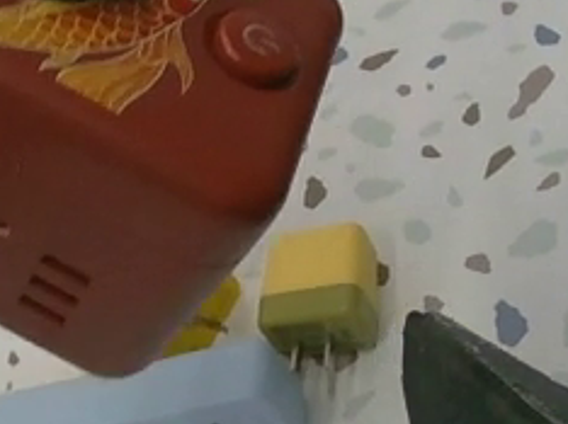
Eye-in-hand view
To grab the red cube located at 78,165 from the side while staying clear of the small yellow cube located at 321,270, approach from its left or right side, camera's view?
a. right
b. left
b
Trimming a strip off just one side edge, which side, left or right, would you crop to cut out the red cube located at 78,165 but keep the small yellow cube located at 321,270?
a. left
b. right
a
Pulled directly away from the camera, would the small yellow cube located at 321,270 lead the way ahead of the red cube located at 78,165?
a. no
b. yes
b
Suppose a person claims the red cube located at 78,165 is closer to the lens than the small yellow cube located at 321,270. Is that person right or wrong?
a. right
b. wrong
a
